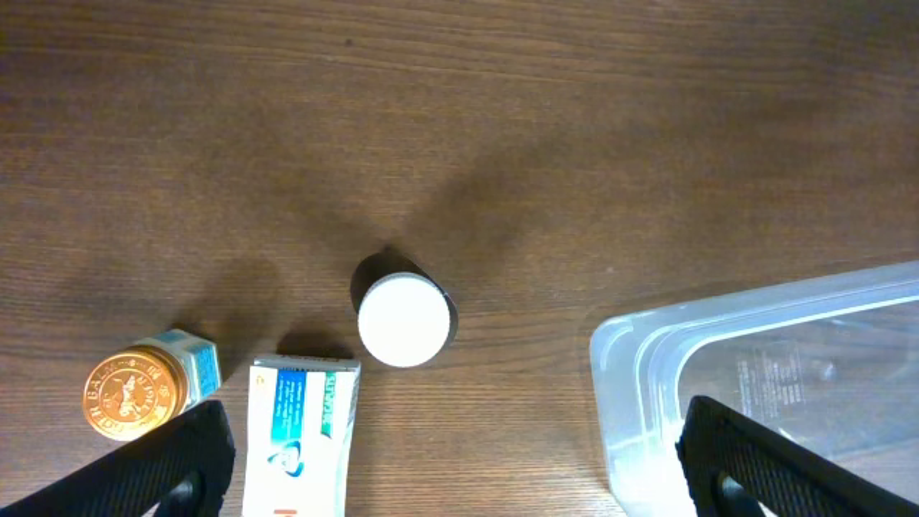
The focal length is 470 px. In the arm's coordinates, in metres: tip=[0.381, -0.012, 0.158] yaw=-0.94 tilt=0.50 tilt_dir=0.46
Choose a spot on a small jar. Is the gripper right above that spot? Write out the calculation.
Small jar: at (158, 378)
Where the gripper would land: (440, 365)
Offset right in the image ≈ -0.118 m
Offset up in the image ≈ -0.015 m
Image right, in the arm's axes = (cos(yaw), sin(yaw)) = (cos(-0.94), sin(-0.94)) = (0.590, -0.808)
Image up, in the arm's axes = (-sin(yaw), cos(yaw)) = (0.808, 0.590)
Move = offset right * image right + offset up * image up = -0.118 * (0.590, -0.808) + (-0.015) * (0.808, 0.590) = (-0.082, 0.086) m
New position = tip + move = (0.381, -0.012) + (-0.082, 0.086) = (0.299, 0.074) m
Length of the move = sqrt((-0.082)^2 + 0.086^2) = 0.119 m
Lined up (within 0.02 m)? 0.119 >= 0.02, so no
